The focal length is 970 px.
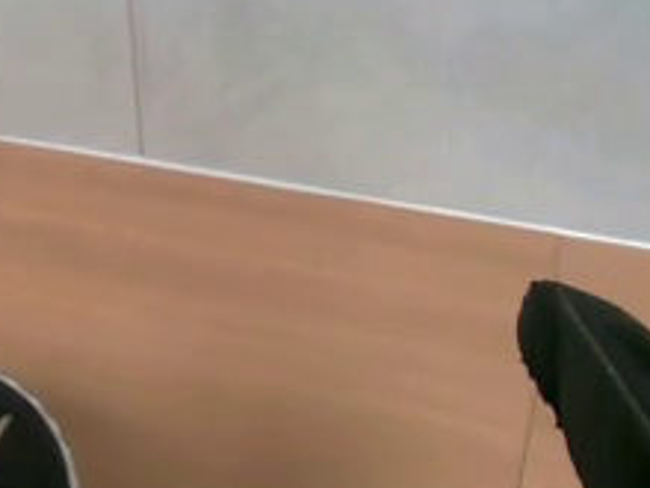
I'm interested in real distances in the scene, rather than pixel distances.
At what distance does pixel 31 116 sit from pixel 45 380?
254mm

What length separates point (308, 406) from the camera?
59.1 centimetres

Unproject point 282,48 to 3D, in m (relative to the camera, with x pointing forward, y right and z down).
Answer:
(0.666, -0.032, -0.129)

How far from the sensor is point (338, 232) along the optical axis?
0.72 m

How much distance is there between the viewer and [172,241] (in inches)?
28.10

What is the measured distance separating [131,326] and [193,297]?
0.166 feet

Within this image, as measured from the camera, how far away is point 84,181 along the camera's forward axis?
75.8 centimetres

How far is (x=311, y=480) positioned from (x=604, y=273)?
260 millimetres

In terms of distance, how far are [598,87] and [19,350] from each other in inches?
15.49

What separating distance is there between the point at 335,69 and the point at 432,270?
0.15m

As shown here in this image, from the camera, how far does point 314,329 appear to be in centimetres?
64.6

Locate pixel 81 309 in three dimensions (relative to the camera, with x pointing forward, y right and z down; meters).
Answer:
(0.653, -0.169, 0.044)

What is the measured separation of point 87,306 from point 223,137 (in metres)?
0.16

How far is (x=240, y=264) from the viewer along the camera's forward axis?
0.70m

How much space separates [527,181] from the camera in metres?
0.69

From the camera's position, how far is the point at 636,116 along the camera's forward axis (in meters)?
0.64

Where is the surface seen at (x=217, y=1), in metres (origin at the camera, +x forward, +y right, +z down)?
(0.655, -0.074, -0.160)

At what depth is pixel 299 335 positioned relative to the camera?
64.0 centimetres
